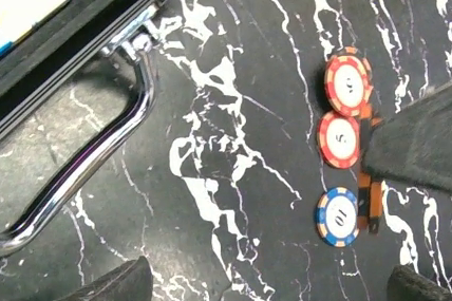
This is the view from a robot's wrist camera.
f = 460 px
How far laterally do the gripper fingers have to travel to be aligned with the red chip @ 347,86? right 52 mm
